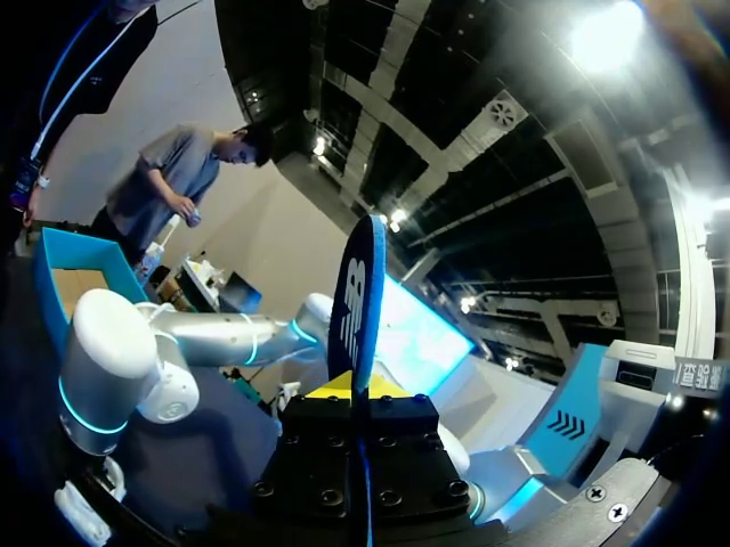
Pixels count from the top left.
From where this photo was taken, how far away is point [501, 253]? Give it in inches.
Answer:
Around 178.2 in
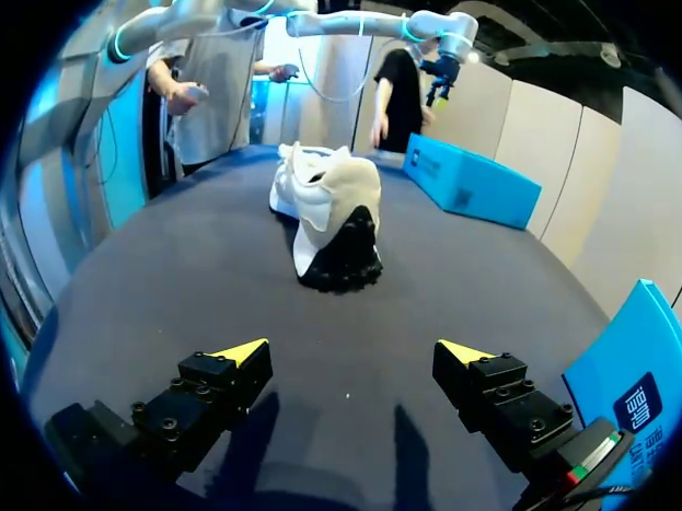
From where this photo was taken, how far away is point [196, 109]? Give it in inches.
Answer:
Around 20.8 in
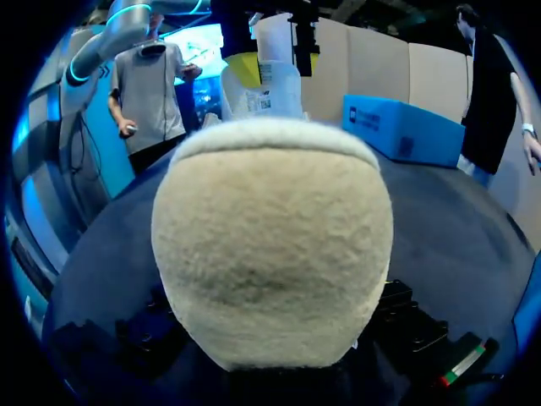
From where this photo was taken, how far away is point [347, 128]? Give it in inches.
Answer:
Around 22.8 in
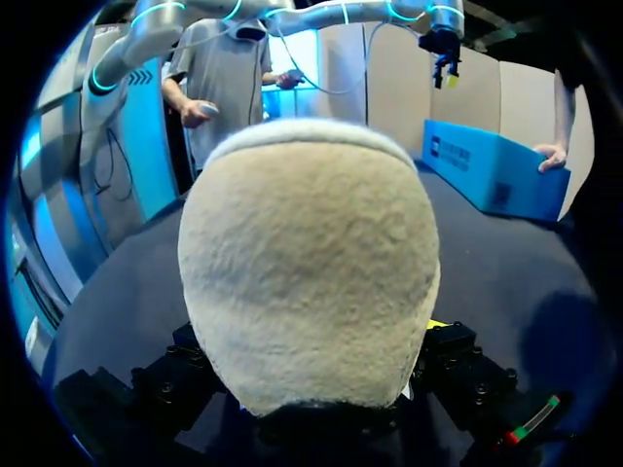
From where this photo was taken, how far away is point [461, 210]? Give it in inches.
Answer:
Around 11.3 in
